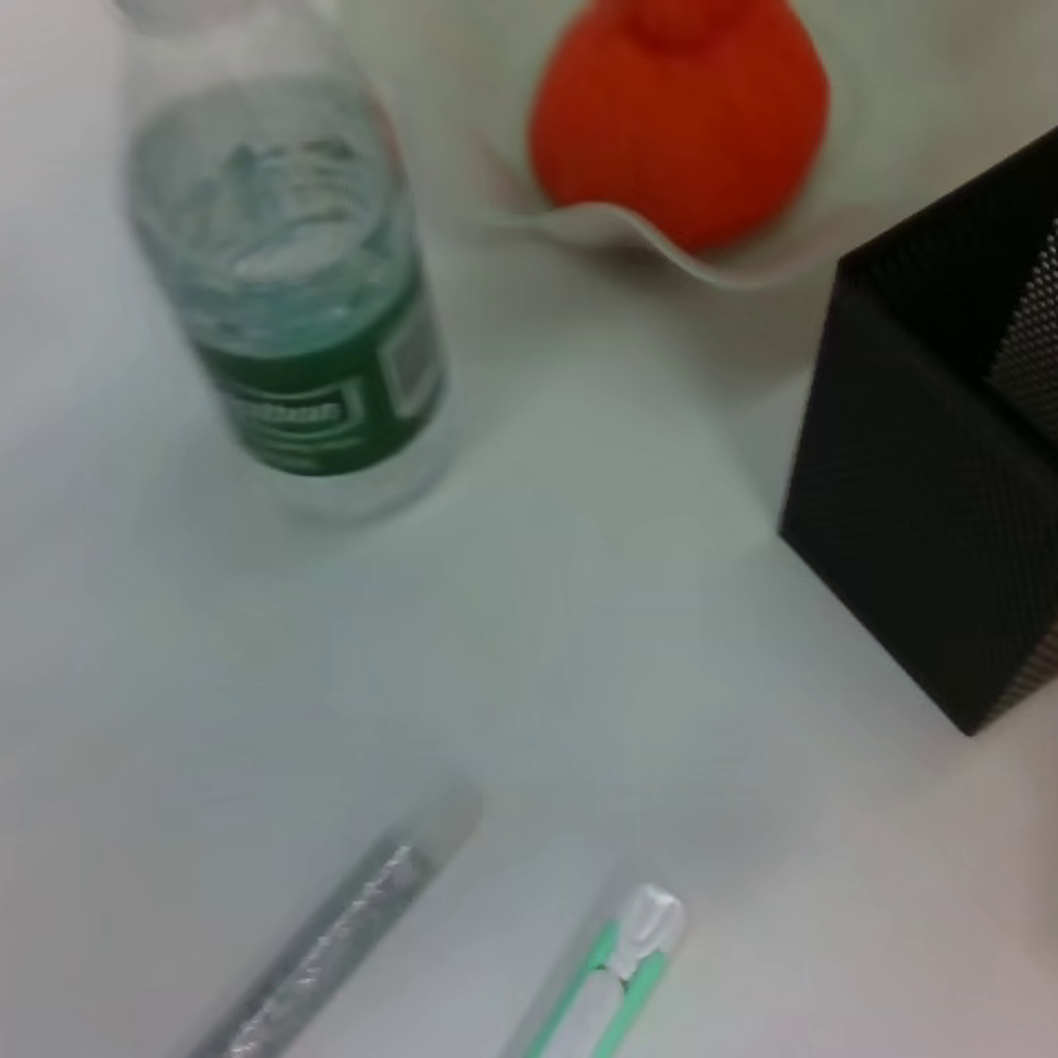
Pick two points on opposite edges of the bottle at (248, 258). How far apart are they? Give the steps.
Physical size ≈ 5.8 cm
Endpoints: (153, 279), (416, 222)
Size in the image = √((416 - 153)² + (279 - 222)²) = 269 px
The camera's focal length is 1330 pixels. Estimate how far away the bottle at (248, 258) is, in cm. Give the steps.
Depth = focal length · physical size / size in the image = 1330 · 5.8 / 269 = 28.7 cm
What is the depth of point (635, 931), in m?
0.304
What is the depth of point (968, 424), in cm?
24.3
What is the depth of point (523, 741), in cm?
32.9
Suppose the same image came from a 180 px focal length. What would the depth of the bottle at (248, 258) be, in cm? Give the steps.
Depth = focal length · physical size / size in the image = 180 · 5.8 / 269 = 3.9 cm
